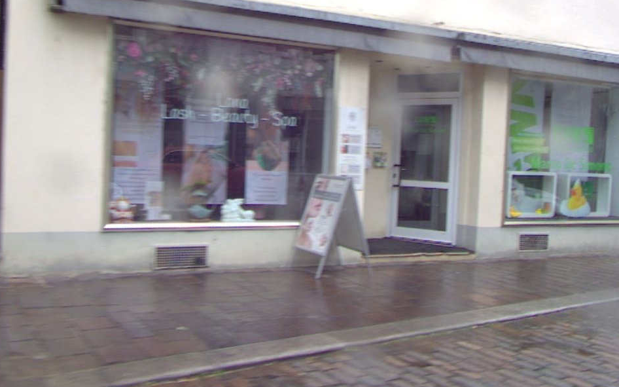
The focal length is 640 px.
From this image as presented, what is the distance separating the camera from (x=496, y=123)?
951 centimetres

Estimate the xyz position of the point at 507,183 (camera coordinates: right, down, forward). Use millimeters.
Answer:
(2973, -158, 10225)

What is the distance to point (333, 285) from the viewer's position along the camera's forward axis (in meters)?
8.14

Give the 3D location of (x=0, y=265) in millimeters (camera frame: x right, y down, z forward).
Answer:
(-3112, 701, 6206)

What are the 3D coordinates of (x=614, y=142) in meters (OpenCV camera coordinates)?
(4.94, -0.82, 11.19)

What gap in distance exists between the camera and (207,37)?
780 cm

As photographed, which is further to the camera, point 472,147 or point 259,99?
point 472,147

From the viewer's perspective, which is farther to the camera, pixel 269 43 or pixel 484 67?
pixel 484 67

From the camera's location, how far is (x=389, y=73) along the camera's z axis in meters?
10.1

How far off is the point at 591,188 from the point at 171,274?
24.6 ft

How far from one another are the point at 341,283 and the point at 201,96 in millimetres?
2806

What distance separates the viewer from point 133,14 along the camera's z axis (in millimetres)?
6774

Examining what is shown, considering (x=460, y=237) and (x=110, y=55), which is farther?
(x=460, y=237)

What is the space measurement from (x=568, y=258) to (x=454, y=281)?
6.50ft

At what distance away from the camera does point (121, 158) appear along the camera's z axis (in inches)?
294

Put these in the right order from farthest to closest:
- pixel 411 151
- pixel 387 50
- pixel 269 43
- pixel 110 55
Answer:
pixel 411 151 → pixel 387 50 → pixel 269 43 → pixel 110 55

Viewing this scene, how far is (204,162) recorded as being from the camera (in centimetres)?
797

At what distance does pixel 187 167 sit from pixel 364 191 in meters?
3.22

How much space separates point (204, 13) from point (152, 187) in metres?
1.98

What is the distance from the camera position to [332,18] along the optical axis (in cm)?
782

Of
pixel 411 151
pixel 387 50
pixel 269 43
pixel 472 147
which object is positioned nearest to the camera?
pixel 269 43

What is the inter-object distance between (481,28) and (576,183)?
3.52 metres

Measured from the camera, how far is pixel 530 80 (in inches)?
413
